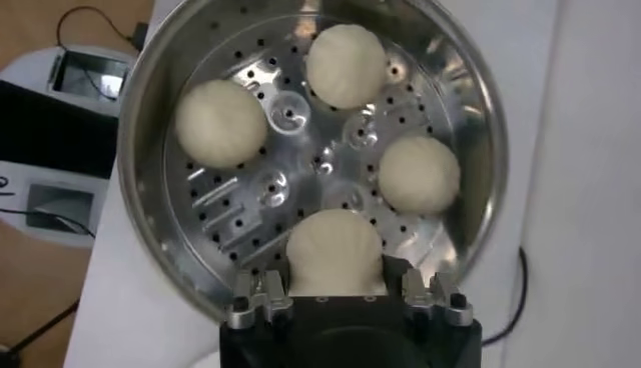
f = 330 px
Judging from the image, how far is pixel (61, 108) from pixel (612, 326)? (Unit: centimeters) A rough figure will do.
112 centimeters
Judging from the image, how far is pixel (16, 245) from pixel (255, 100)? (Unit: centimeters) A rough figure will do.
125 centimeters
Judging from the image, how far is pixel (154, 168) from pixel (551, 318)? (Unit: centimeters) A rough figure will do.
56 centimeters
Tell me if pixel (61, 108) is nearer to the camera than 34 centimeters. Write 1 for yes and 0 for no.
0
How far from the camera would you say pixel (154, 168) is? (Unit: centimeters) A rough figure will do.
28 centimeters
